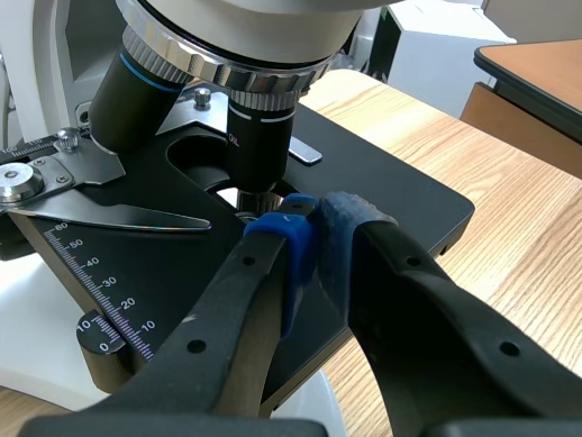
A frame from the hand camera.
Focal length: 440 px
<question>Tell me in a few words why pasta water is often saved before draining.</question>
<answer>Its starch helps thicken sauces.</answer>
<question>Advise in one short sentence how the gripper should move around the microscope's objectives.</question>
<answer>Move slowly and avoid touching or bumping the glass at their tips.</answer>
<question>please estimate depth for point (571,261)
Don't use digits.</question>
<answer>four hundred fifty millimetres</answer>
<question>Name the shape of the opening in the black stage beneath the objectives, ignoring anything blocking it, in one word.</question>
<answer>Round</answer>
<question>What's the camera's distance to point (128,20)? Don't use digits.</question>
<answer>one hundred seventeen millimetres</answer>
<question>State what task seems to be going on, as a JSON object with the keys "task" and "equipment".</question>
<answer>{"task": "reaching toward the microscope stage with a gripper", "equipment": "microscope"}</answer>
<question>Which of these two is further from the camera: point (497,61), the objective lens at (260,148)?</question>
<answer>point (497,61)</answer>
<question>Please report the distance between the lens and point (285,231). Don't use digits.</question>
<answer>one hundred seven millimetres</answer>
